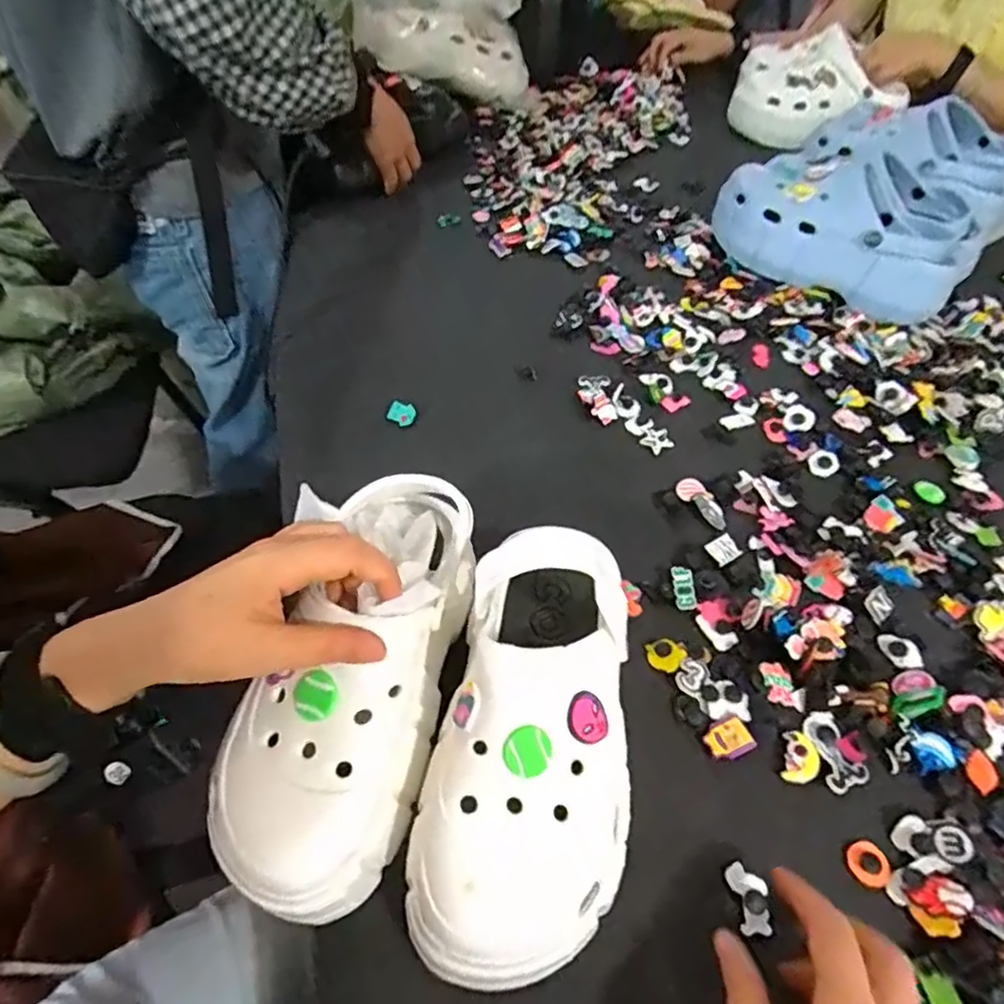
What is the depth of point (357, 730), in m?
0.311
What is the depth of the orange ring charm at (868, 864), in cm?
36.0
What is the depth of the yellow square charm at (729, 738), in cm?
40.0
